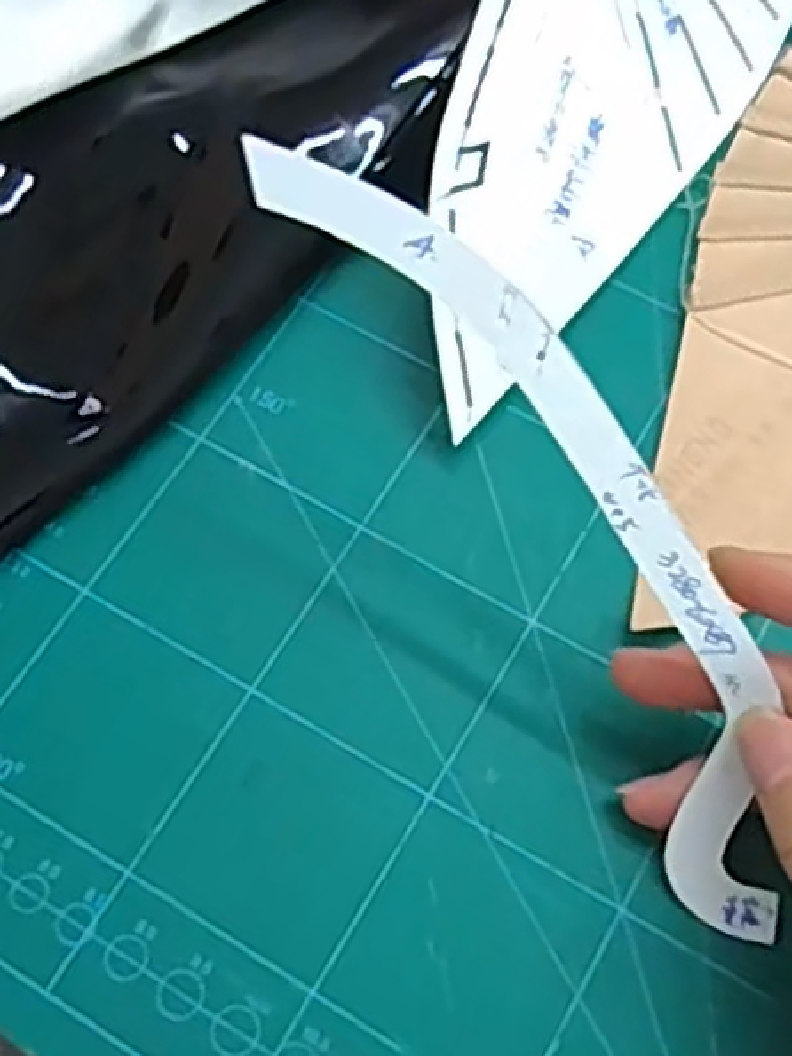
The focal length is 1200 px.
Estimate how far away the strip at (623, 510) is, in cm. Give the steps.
Endpoints: (294, 150), (774, 944)
Real span ~ 19.3 cm
Apparent span = sqrt((774 - 294)**2 + (944 - 150)**2) = 928 px
Distance = focal length * real span / apparent span = 1200 * 19.3 / 928 = 25.0 cm
